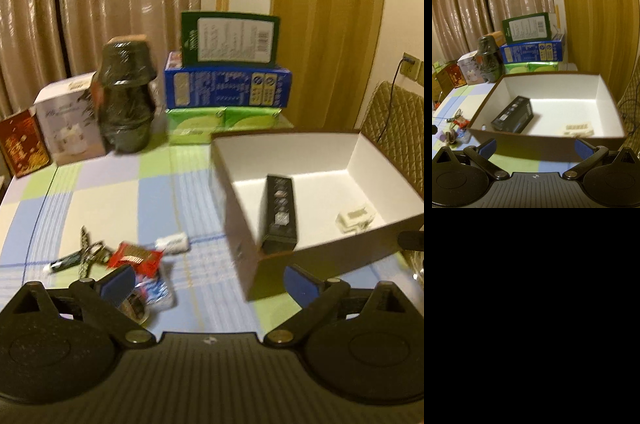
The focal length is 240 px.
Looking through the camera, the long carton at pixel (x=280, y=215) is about 31.5 cm away.
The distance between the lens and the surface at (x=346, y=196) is 45.6 cm.
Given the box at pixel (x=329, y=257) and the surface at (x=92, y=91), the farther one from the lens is the surface at (x=92, y=91).
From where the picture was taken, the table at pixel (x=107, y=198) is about 43.8 cm away.
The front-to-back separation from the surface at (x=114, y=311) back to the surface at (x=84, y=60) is 97.8 cm.
